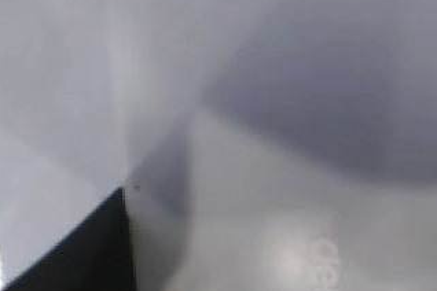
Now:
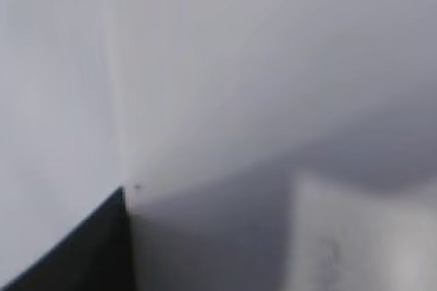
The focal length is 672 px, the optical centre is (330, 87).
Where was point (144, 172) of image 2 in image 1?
moved
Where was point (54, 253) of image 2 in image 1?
on the gripper
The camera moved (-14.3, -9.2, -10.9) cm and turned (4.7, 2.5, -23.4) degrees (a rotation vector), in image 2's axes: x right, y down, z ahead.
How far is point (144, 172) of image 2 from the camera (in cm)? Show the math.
Match in image 1: it moved, so can't triangulate
Estimated depth ≈ 10.3 cm
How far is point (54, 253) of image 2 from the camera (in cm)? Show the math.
Match in image 1: it moves with the camera, so can't triangulate
Estimated depth ≈ 9.2 cm
